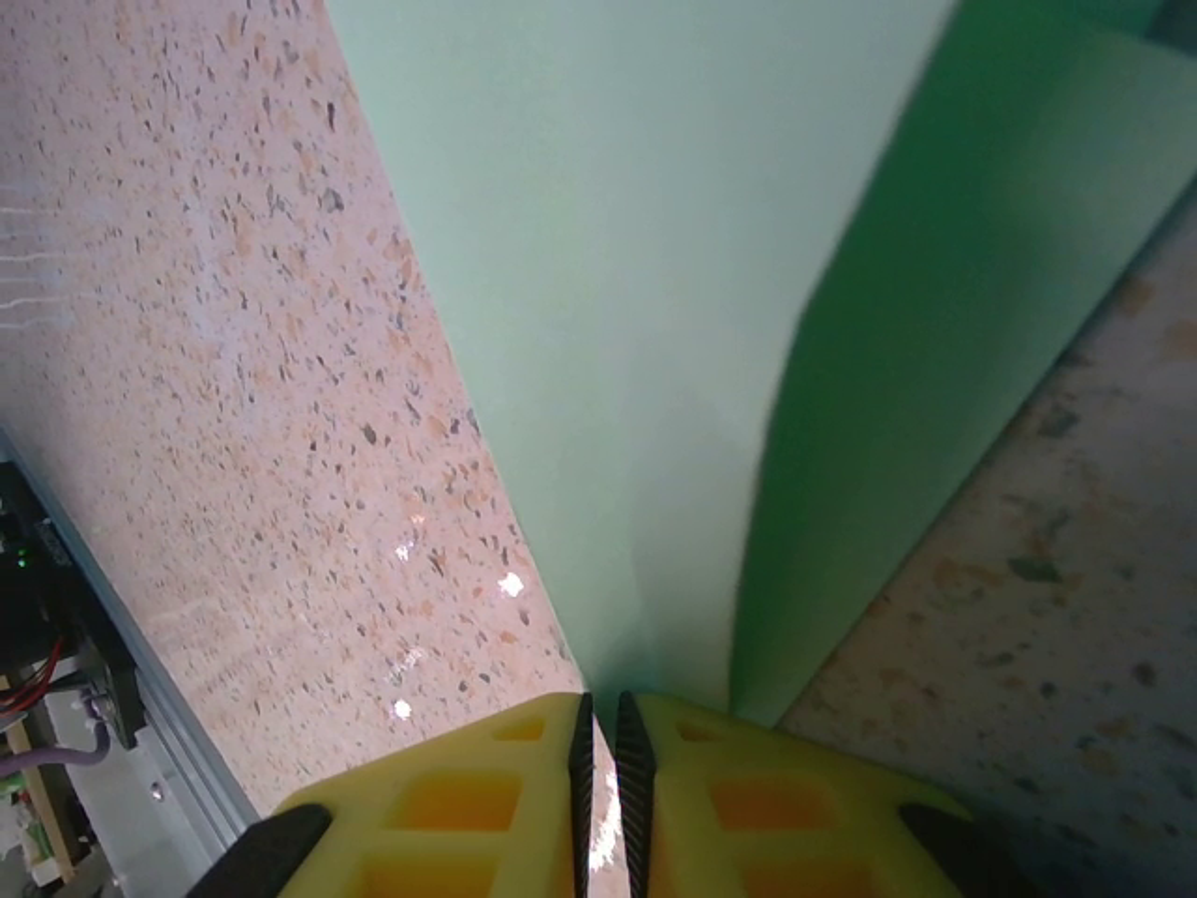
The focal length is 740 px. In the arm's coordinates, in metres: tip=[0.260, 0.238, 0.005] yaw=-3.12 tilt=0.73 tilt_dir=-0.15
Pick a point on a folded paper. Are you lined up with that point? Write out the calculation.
Folded paper: at (636, 283)
Where the gripper would land if lowered straight down: (621, 721)
Error right in the picture: about 0.003 m
Error up in the picture: about 0.055 m
Picture right, in the arm's axes = (cos(yaw), sin(yaw)) = (cos(-3.12), sin(-3.12)) = (-1.000, -0.022)
Picture up, in the arm's axes = (-sin(yaw), cos(yaw)) = (0.022, -1.000)
Move = error right * picture right + error up * picture up = 0.003 * (-1.000, -0.022) + 0.055 * (0.022, -1.000) = (-0.002, -0.055) m
Target = tip + move = (0.260, 0.238) + (-0.002, -0.055) = (0.258, 0.183) m
Length of the move = sqrt((-0.002)^2 + (-0.055)^2) = 0.055 m
Lined up (within 0.02 m)? 0.055 >= 0.02, so no
